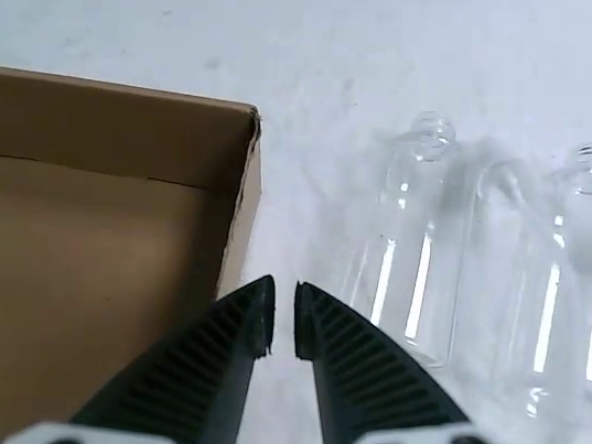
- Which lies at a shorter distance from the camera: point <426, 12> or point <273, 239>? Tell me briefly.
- Point <273, 239> is the nearer one.
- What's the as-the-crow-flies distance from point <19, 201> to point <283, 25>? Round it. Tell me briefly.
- Approximately 0.16 metres.
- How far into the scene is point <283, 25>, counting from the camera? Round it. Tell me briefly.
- Maybe 0.28 metres.
